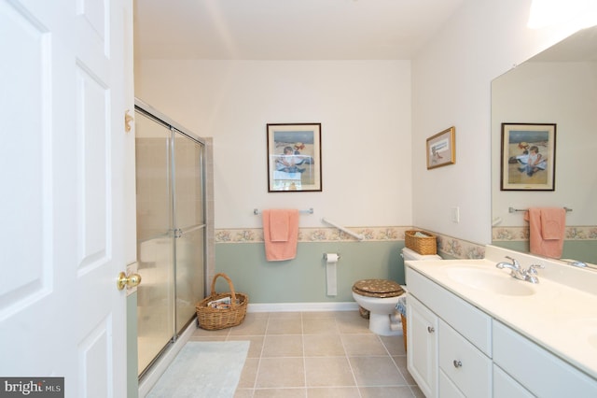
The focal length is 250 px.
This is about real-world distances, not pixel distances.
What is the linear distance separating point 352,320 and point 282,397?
3.52ft

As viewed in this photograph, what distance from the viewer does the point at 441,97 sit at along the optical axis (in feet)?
6.69

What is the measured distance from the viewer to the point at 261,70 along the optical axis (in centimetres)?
255

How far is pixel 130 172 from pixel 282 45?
74.3 inches

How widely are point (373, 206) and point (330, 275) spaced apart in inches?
32.7

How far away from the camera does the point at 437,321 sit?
1.22 m

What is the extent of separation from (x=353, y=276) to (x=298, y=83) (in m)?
2.06

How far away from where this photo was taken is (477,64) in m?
1.64

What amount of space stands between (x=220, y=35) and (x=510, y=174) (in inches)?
93.5

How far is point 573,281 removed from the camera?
43.4 inches

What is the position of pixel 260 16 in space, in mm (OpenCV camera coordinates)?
(-290, -1401, 1909)

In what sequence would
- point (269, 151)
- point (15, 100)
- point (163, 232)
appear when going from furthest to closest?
1. point (269, 151)
2. point (163, 232)
3. point (15, 100)

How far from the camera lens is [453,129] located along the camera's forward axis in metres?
1.86

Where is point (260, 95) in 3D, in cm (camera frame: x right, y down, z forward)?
(-39, -106, 255)

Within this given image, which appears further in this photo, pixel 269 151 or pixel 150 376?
pixel 269 151

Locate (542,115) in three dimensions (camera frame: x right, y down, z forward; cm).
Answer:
(123, -42, 126)

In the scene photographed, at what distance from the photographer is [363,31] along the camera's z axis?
209cm

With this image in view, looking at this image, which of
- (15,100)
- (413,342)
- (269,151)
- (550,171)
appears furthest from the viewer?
(269,151)

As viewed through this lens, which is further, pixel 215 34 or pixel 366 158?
pixel 366 158

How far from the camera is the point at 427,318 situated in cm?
131

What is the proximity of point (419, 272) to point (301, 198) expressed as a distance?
4.59 ft

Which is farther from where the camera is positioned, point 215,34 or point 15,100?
point 215,34

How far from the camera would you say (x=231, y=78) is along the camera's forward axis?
2.54 metres
